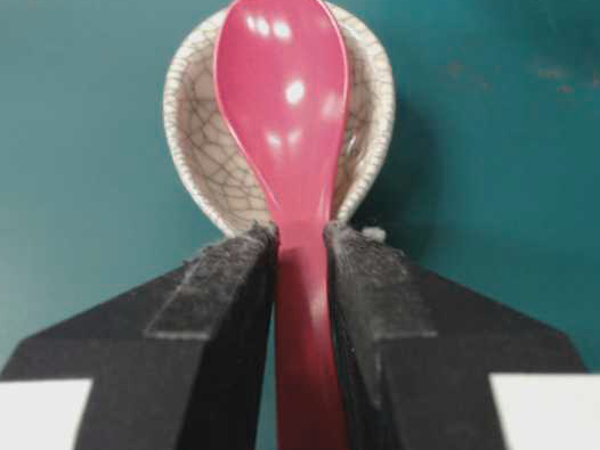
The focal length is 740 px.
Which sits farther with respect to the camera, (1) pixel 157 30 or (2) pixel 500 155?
(1) pixel 157 30

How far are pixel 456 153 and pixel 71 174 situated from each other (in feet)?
0.382

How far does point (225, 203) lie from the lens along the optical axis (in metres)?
0.196

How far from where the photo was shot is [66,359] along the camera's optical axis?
0.279 feet

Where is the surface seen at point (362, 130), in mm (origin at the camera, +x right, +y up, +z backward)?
(17, 26, -204)

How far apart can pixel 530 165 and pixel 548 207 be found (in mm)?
15

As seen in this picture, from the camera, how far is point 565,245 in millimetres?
204

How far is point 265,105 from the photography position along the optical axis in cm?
19.6

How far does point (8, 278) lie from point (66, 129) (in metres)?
0.054

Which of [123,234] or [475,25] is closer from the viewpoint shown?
[123,234]

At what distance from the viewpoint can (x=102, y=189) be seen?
0.221 meters

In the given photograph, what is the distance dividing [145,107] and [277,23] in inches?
2.37

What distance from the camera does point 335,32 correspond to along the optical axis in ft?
0.635

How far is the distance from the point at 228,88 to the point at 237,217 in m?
0.035

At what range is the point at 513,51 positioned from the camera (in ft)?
0.802

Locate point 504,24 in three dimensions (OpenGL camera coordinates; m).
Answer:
(0.070, 0.069, -0.251)

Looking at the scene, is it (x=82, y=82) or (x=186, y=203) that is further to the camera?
(x=82, y=82)

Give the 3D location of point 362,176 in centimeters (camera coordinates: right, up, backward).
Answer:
(1.6, 1.3, -18.9)

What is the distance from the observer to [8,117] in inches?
9.39

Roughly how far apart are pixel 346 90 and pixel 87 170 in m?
0.086

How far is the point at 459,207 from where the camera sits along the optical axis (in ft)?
0.695
